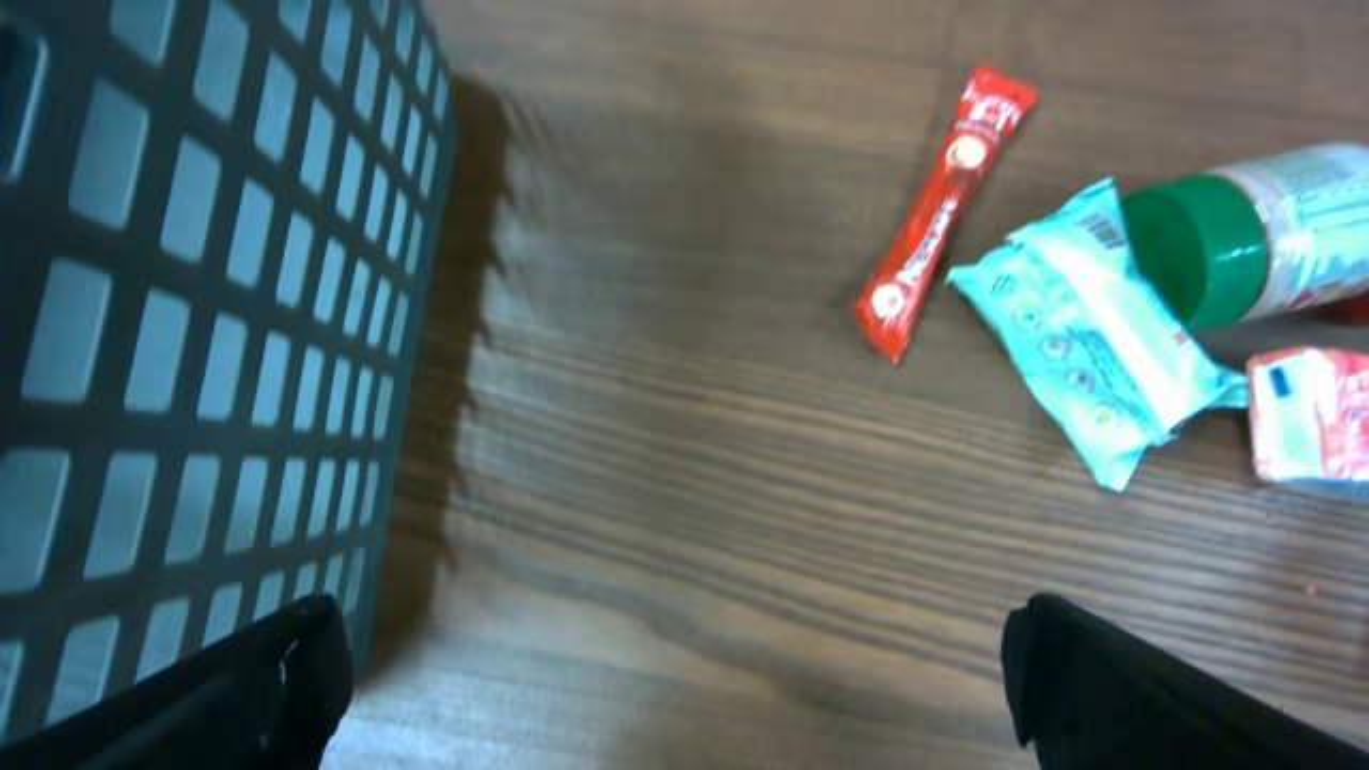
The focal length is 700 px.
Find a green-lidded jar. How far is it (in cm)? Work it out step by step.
Location: (1248, 232)
Endpoints: (1242, 163), (1276, 313)
Apparent size = √((1276 - 1242)² + (313 - 163)²) = 154 px
Actual size ≈ 6.2 cm
Distance from the camera = focal length · actual size / apparent size = 700 · 6.2 / 154 = 28.2 cm
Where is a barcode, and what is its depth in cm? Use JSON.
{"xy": [1100, 225], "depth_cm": 30.1}
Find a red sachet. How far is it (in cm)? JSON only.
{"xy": [995, 99], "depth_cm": 33.8}
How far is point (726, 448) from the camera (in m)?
0.334
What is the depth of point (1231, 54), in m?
0.346
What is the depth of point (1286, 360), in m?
0.285
